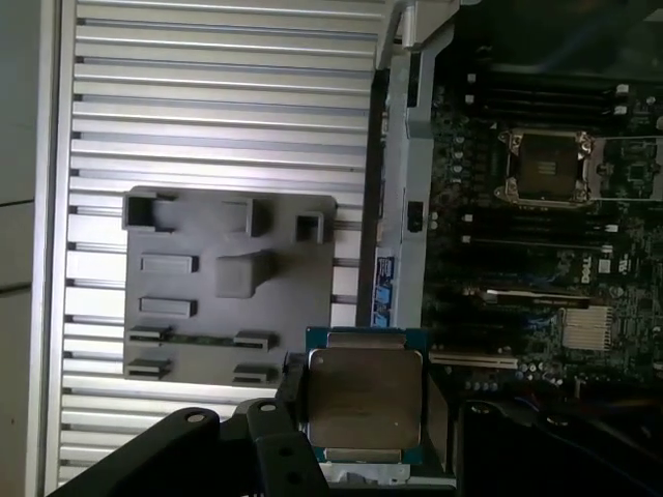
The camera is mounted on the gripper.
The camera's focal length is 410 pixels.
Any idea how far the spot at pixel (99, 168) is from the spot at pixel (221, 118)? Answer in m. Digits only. 0.142
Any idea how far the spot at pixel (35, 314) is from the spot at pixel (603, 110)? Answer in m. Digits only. 0.629
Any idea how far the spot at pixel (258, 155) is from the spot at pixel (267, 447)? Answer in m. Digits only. 0.378
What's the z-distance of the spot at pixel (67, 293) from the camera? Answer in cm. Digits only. 44.2
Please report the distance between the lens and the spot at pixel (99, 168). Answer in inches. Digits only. 17.2
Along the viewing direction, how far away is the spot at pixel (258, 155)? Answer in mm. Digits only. 433
